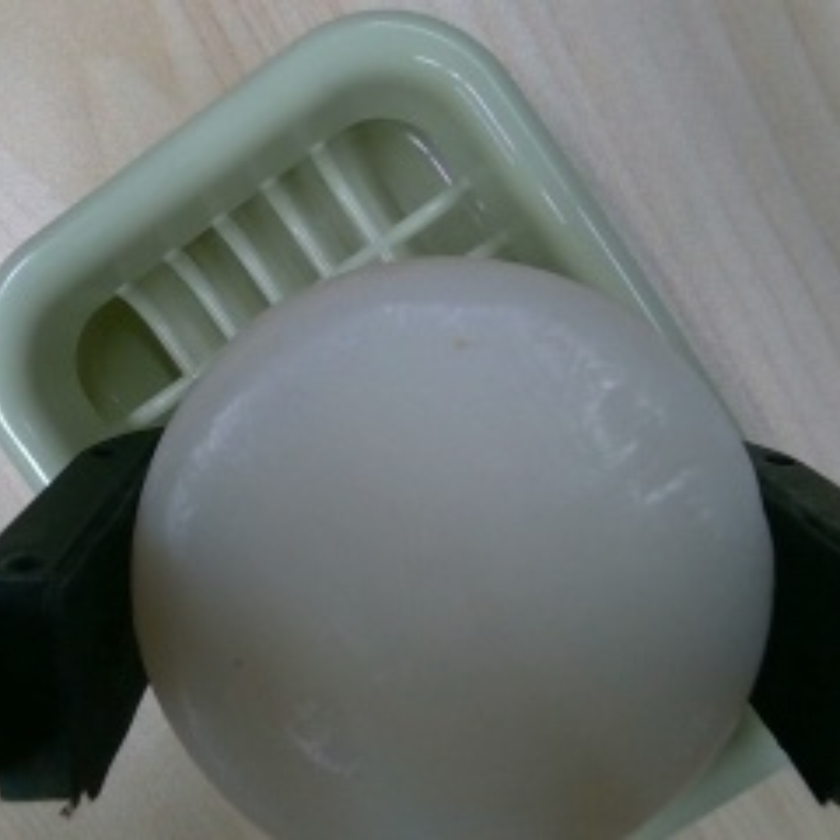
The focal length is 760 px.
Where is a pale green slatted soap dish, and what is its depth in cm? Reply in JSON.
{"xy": [376, 155], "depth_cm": 11.5}
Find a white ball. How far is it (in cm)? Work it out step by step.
Position in the image: (453, 565)
Edge pixels: (138, 549), (768, 549)
Apparent size = 768 − 138 = 630 px
True size ≈ 6.3 cm
Depth = focal length × true size ÷ apparent size = 760 × 6.3 ÷ 630 = 7.6 cm
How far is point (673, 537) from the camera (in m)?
0.072
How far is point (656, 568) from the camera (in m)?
0.072
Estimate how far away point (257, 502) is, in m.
0.072
